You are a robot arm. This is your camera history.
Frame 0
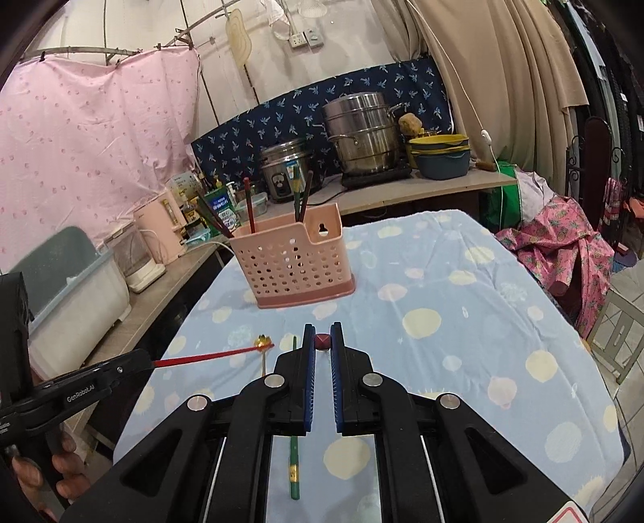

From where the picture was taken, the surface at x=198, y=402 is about 6.0cm away.
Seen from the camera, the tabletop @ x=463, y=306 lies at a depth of 31.3cm.
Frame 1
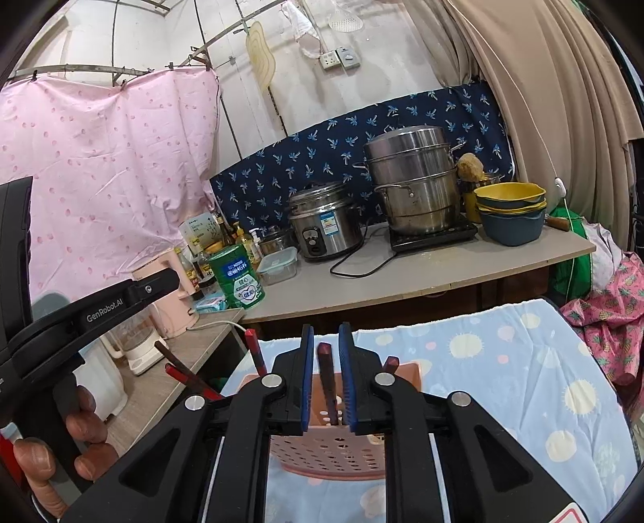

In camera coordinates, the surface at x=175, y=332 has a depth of 64.8cm.
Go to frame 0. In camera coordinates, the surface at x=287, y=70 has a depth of 104.7cm.
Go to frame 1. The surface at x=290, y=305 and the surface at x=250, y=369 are 24.1cm apart.
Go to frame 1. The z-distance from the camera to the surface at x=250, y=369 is 48.5cm.
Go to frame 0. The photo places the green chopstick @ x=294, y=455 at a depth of 20.6cm.
